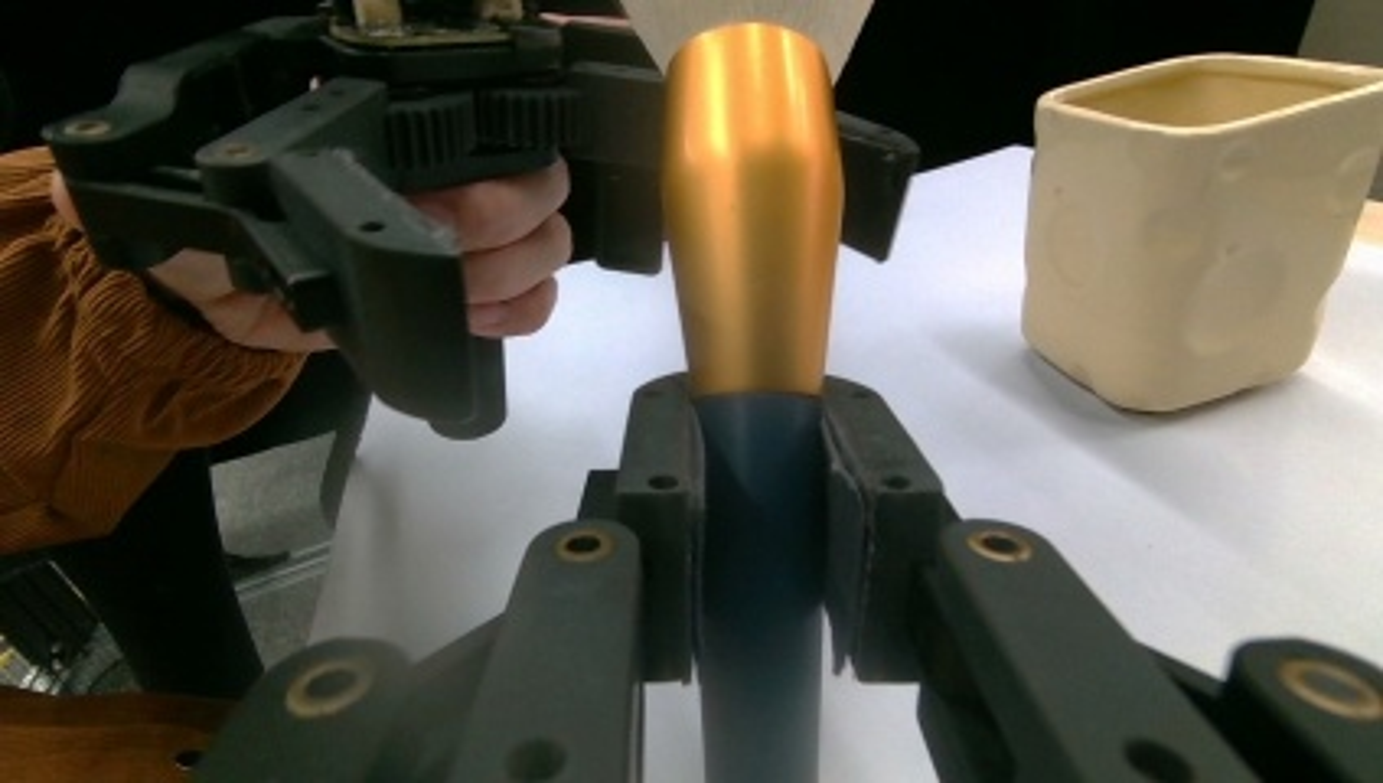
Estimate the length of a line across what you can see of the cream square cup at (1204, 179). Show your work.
Real size ≈ 13.1 cm
Endpoints: (1188, 406), (1213, 58)
Size in the image = √((1213 - 1188)² + (406 - 58)²) = 349 px
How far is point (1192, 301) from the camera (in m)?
0.232
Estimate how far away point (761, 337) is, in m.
0.075
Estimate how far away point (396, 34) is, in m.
0.145
